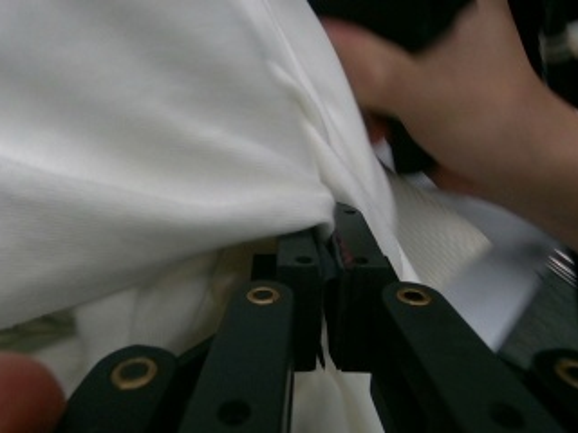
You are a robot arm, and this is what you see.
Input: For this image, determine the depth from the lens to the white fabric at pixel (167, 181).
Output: 4.1 inches
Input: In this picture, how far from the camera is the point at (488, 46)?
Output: 5.8 inches
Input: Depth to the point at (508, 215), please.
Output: 10.8 inches
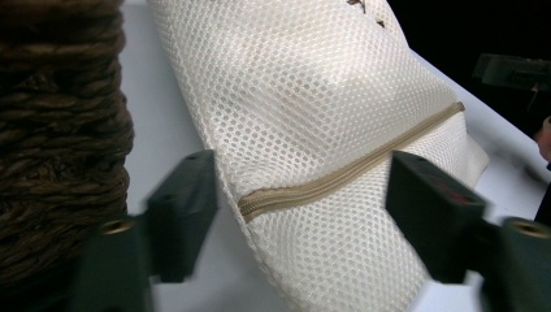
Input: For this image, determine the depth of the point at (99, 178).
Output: 2.8 inches
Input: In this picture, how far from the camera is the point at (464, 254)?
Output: 2.5 inches
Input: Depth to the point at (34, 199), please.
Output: 2.6 inches
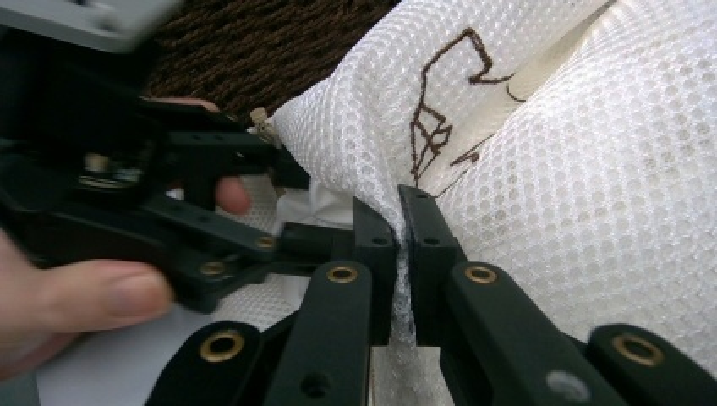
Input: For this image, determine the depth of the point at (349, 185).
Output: 3.9 inches
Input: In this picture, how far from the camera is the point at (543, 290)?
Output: 4.7 inches
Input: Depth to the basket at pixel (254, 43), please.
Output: 8.9 inches
